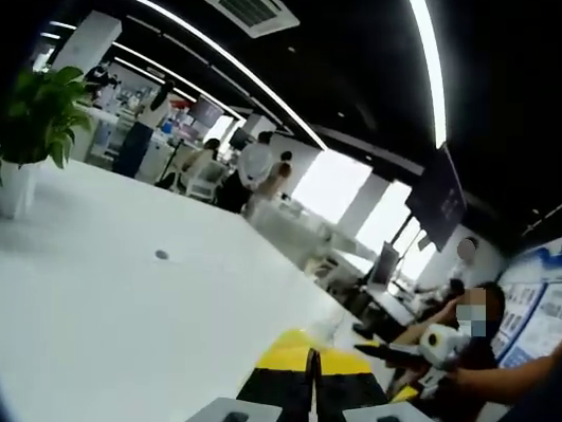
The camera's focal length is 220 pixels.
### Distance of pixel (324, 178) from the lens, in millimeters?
Roughly 4979 millimeters.

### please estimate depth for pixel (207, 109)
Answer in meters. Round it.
Roughly 2.80 meters.

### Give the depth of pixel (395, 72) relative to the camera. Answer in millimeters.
Roughly 1923 millimeters.

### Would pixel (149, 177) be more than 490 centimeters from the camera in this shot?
No.

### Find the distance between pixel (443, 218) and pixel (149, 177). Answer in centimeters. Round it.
Roughly 306 centimeters.

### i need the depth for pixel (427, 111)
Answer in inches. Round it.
Roughly 84 inches.

